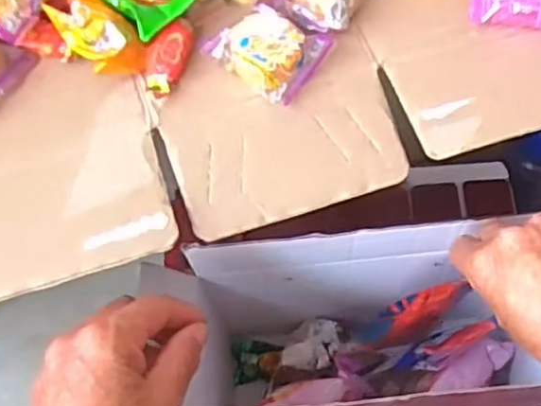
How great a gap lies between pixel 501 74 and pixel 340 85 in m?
0.100

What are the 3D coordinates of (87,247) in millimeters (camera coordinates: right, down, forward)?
(-98, 25, 385)

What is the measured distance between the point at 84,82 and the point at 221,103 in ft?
0.268

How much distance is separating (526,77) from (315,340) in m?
0.317

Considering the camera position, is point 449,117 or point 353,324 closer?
point 449,117

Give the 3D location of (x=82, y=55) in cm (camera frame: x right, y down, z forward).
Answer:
(-10.7, -8.4, 42.3)

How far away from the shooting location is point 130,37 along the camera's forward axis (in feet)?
1.368

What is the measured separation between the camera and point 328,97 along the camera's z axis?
16.69 inches

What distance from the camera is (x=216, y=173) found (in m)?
0.410

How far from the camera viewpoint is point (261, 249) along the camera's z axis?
521 mm

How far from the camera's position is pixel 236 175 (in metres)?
0.410

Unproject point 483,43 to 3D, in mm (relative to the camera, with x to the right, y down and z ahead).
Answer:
(136, -100, 431)

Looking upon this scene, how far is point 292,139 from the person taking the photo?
1.365 feet

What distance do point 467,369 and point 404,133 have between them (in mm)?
237

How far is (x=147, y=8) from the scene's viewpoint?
42.5 centimetres

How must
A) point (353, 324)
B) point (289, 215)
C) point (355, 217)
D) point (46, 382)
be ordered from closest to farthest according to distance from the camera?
point (46, 382) → point (289, 215) → point (353, 324) → point (355, 217)

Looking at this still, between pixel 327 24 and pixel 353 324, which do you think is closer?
pixel 327 24

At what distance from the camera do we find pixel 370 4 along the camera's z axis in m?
0.444

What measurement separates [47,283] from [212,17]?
19.1cm

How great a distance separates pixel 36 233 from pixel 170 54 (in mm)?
128

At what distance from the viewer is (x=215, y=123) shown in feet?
1.366

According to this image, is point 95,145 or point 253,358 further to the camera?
point 253,358

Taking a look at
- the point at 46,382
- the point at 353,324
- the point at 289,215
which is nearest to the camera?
the point at 46,382
